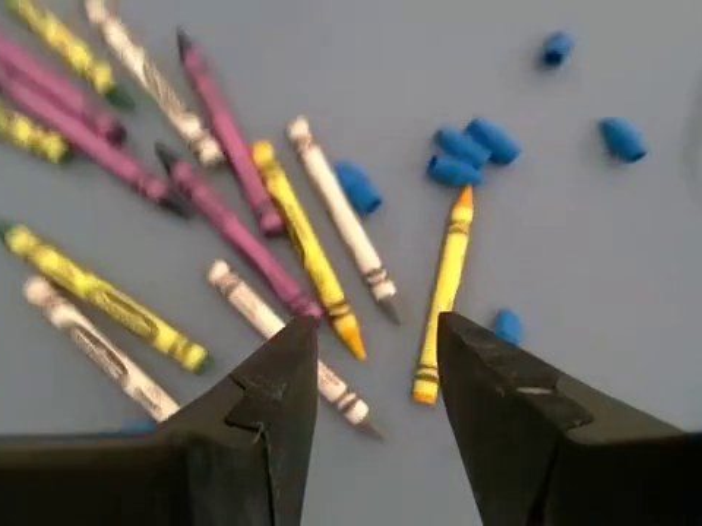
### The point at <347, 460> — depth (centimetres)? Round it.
Roughly 17 centimetres

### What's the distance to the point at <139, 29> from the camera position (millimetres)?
Roughly 187 millimetres

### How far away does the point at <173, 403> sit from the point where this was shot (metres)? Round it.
Roughly 0.16 metres

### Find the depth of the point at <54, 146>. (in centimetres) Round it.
Roughly 16 centimetres

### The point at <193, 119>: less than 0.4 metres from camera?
Yes

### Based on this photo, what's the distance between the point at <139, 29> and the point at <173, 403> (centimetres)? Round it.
Roughly 15 centimetres

